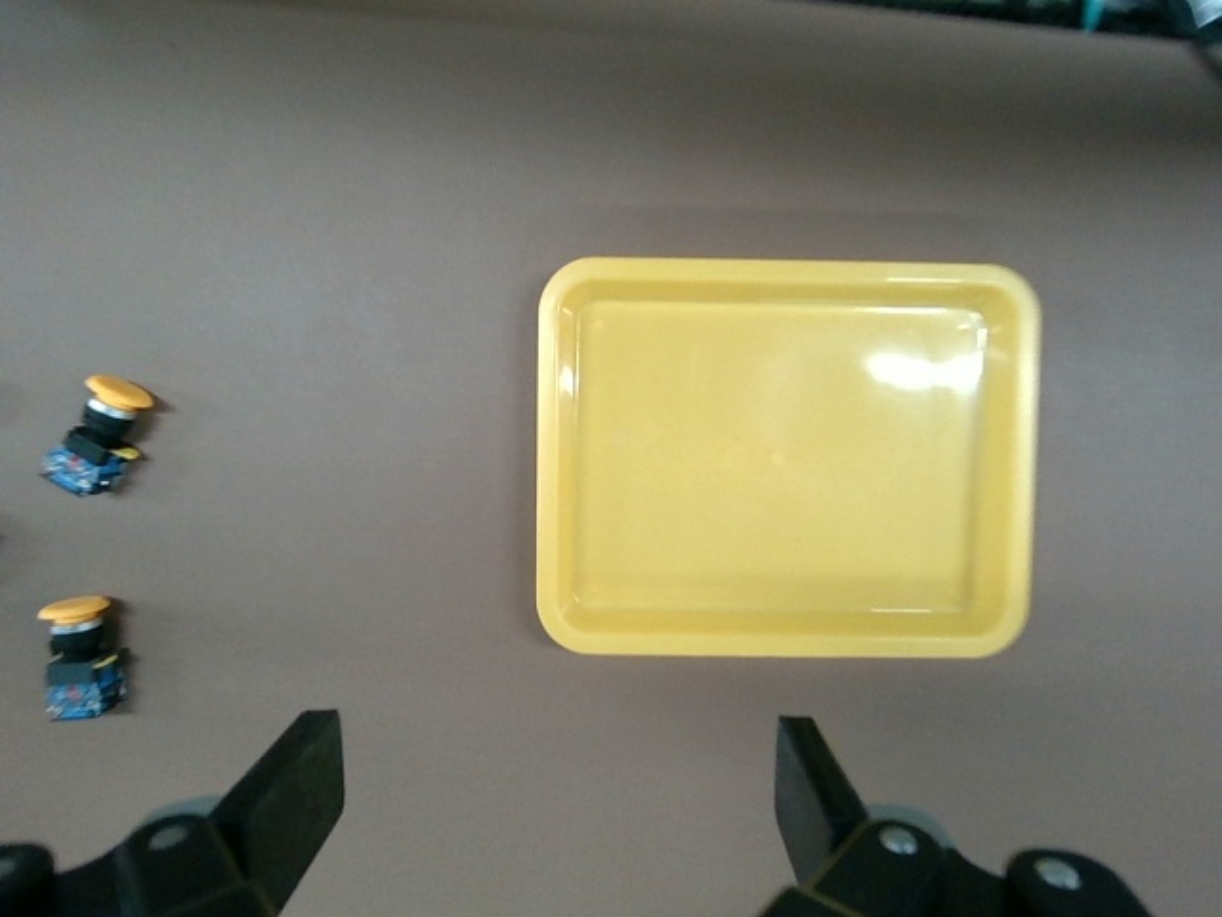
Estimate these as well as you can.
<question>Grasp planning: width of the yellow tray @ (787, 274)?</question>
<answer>34 cm</answer>
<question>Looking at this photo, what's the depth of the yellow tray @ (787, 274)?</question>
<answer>49 cm</answer>
